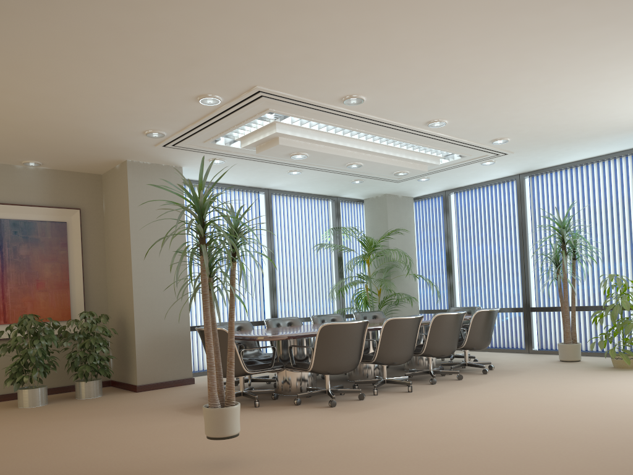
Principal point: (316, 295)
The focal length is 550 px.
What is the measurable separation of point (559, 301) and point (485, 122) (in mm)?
3900

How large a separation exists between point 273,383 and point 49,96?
4.23 metres

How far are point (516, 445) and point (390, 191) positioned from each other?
23.1ft

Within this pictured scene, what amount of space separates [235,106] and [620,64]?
354cm

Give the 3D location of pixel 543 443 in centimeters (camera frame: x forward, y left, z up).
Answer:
(381, -158, -103)

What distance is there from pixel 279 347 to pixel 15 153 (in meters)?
3.97

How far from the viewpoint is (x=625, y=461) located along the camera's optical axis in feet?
11.0

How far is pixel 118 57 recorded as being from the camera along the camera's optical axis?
424 cm

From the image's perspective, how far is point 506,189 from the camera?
31.3 feet

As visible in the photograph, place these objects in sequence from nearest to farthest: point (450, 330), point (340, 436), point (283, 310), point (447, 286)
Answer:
point (340, 436)
point (450, 330)
point (283, 310)
point (447, 286)

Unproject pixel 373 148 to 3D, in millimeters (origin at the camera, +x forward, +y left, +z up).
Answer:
(6969, -731, 1875)

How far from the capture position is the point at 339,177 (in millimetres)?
8773

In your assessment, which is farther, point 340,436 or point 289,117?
point 289,117

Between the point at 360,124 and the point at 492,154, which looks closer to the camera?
the point at 360,124

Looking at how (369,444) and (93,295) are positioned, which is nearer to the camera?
(369,444)

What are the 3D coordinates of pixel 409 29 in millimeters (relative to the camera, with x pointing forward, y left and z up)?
(4030, -688, 1962)

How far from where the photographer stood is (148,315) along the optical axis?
7.24 metres

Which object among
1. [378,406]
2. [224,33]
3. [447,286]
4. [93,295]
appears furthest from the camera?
[447,286]

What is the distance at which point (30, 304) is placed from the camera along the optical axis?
7.13 m

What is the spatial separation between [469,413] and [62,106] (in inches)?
187

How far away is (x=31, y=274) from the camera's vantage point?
7.16 m

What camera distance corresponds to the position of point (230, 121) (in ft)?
19.2

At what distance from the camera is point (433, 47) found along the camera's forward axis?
4.33 m
